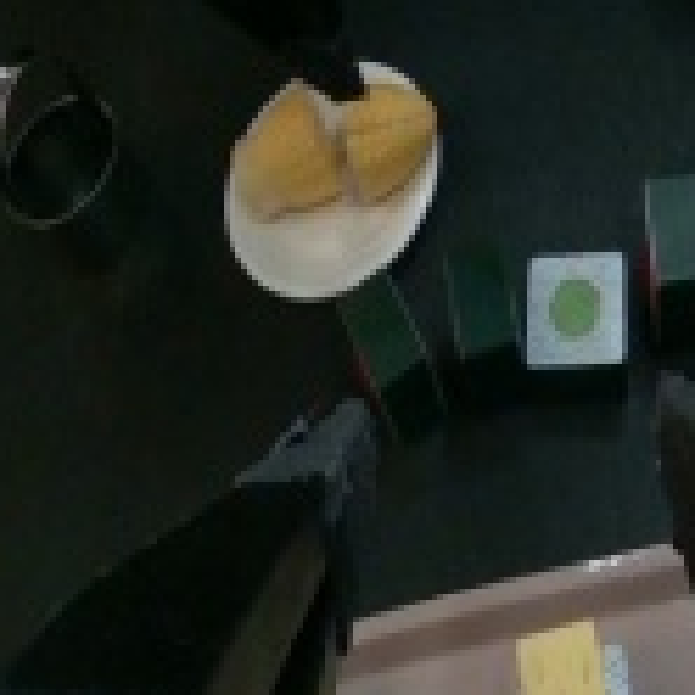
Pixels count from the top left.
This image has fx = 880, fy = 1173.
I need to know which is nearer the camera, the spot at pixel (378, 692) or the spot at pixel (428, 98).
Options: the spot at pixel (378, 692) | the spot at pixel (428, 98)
the spot at pixel (378, 692)
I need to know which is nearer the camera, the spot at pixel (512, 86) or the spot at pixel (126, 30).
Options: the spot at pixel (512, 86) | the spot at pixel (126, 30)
the spot at pixel (512, 86)
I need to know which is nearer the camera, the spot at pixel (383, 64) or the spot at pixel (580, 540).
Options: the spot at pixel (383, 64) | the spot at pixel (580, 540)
the spot at pixel (580, 540)
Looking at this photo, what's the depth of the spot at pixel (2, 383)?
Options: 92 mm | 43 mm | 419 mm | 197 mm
419 mm
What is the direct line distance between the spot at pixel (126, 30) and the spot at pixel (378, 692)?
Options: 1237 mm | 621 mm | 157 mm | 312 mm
312 mm
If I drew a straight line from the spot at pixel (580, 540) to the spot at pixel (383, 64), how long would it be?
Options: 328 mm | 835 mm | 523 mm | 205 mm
205 mm
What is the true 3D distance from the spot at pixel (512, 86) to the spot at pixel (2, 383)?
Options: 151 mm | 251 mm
251 mm
